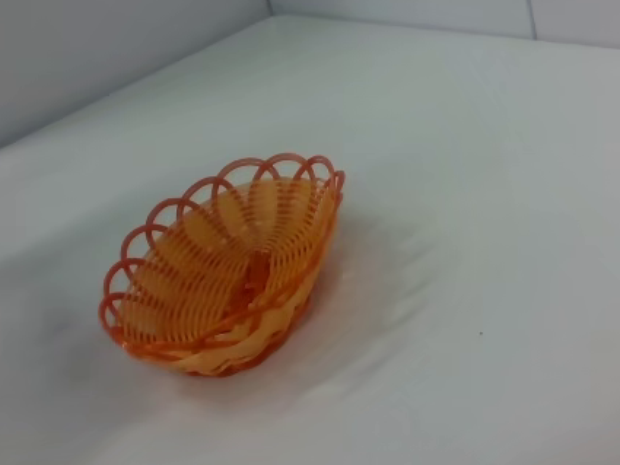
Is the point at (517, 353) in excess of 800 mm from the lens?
No
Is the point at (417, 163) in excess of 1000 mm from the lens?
No
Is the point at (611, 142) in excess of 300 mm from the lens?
Yes
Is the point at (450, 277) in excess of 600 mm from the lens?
No
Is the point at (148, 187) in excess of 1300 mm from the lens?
No
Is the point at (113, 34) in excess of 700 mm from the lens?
Yes
